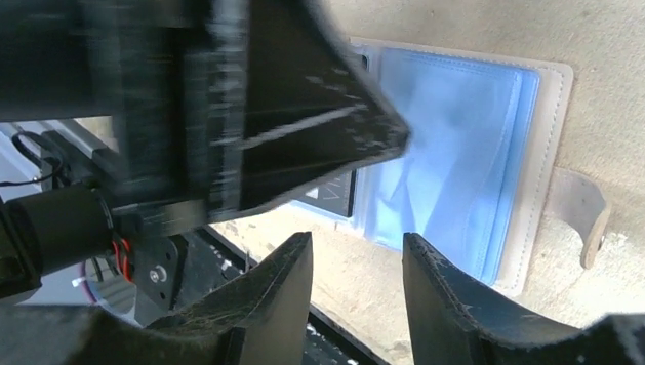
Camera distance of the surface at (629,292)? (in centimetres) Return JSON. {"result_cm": 16.8}
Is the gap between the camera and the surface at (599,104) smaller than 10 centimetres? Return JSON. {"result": false}
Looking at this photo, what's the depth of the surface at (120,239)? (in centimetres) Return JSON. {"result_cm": 37.5}
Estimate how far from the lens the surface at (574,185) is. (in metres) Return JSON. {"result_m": 0.170}
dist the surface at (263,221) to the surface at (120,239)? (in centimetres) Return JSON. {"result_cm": 15.2}
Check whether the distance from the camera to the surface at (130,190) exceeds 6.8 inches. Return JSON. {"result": false}
